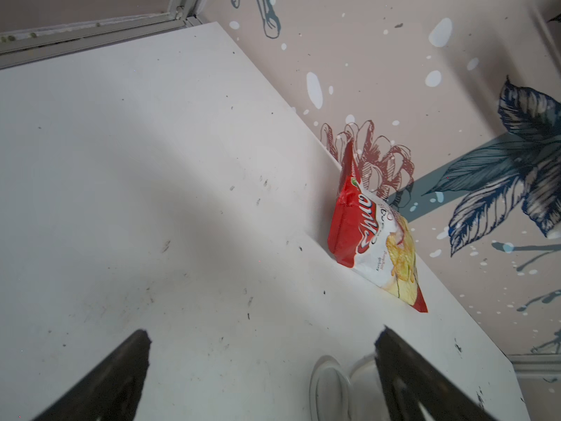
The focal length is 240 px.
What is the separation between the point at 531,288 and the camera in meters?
0.62

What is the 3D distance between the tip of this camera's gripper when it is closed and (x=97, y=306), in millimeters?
139

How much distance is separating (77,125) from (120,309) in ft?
0.51

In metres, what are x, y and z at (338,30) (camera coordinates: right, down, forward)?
(0.097, -0.287, 0.406)

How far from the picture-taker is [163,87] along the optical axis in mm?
276

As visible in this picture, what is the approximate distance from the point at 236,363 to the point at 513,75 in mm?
544

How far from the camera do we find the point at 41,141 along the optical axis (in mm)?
172

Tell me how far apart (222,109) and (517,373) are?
104.6 cm

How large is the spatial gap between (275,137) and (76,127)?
26.9cm

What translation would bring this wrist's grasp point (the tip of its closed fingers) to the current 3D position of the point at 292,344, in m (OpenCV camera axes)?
(0.020, 0.085, 0.164)

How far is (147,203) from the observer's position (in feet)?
0.69

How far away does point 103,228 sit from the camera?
18.0cm

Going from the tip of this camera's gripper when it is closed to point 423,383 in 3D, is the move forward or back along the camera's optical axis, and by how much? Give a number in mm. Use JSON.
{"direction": "back", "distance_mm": 22}

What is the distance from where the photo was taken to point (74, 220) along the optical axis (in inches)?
6.64

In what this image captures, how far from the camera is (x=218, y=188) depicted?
0.27 meters

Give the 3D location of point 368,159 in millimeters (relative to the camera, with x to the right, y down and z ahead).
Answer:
(188, -104, 530)

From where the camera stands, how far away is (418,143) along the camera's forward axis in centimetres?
48.7

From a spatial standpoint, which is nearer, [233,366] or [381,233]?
[233,366]

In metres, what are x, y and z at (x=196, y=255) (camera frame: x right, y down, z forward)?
(-0.082, 0.041, 0.224)

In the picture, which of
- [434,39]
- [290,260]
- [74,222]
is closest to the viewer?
[74,222]

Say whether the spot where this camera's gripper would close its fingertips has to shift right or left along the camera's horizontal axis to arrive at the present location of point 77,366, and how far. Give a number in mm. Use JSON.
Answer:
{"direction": "left", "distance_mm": 121}

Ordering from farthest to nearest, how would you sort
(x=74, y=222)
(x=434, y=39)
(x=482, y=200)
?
1. (x=482, y=200)
2. (x=434, y=39)
3. (x=74, y=222)

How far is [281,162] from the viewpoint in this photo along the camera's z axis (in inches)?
14.86

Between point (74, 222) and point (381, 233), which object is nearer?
point (74, 222)

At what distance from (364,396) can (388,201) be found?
39.2 cm

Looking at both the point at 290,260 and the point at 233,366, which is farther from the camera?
the point at 290,260

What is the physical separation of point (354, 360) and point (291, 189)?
0.23 meters
